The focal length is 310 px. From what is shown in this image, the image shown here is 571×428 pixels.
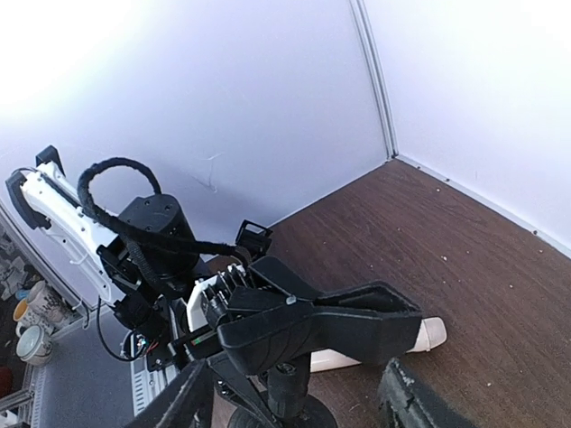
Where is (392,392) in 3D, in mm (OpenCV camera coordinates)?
(33, 56, 80)

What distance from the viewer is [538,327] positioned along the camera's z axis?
0.335 metres

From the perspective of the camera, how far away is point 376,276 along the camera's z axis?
542 mm

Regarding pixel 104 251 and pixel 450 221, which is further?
pixel 450 221

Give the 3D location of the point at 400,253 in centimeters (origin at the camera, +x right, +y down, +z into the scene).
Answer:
(22.3, 7.6, 56.2)

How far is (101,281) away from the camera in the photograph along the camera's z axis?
18.05 inches

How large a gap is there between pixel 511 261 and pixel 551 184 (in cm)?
16.2

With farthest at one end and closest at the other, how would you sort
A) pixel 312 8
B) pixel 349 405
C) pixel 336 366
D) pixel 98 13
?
pixel 312 8 > pixel 98 13 > pixel 336 366 > pixel 349 405

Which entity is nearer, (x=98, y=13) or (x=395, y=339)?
(x=395, y=339)

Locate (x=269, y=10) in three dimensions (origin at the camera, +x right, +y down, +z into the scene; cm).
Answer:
(-3.8, -45.9, 58.6)

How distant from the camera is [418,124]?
712 mm

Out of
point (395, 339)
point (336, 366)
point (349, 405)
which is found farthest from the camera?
point (336, 366)

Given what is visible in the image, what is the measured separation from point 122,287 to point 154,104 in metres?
0.440

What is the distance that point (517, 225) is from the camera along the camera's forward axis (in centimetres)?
49.6

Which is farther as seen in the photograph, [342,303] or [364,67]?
[364,67]

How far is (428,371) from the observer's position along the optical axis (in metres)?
0.368

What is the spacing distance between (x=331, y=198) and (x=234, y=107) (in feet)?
1.087

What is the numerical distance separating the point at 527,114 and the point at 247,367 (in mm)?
575

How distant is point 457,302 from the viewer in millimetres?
435

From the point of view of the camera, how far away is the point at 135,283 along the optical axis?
0.299 meters

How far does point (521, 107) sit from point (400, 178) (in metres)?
0.376

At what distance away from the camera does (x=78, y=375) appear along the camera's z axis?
55.2 centimetres

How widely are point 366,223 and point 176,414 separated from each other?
2.076 feet
